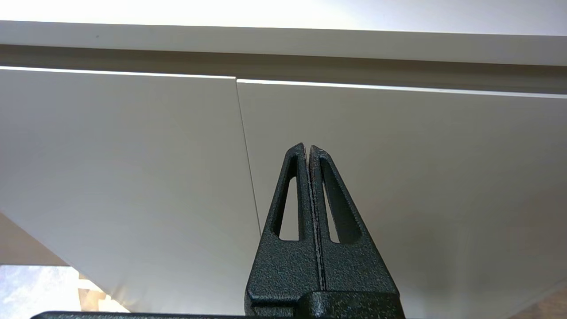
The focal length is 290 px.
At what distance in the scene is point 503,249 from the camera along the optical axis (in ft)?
1.440

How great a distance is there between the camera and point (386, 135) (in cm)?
31.7

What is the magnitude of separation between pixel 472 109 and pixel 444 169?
84mm

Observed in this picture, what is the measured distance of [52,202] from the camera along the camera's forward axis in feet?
1.692

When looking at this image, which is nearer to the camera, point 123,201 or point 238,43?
point 238,43

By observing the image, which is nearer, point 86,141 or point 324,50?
point 324,50

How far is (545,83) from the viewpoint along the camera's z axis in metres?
0.264

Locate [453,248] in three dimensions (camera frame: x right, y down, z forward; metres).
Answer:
(0.268, 0.135, 0.453)

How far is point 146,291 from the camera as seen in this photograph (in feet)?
2.597

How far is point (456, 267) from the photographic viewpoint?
0.493 metres

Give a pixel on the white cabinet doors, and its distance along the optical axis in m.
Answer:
(398, 177), 0.359 m

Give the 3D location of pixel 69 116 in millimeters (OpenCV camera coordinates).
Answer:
(-272, -59, 360)

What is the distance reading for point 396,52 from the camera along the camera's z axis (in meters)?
0.260

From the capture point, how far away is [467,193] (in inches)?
14.28

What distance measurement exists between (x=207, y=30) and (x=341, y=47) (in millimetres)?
126

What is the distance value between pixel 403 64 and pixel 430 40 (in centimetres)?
3.0

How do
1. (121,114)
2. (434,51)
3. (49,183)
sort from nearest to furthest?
(434,51) → (121,114) → (49,183)

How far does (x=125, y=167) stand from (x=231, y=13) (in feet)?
0.901
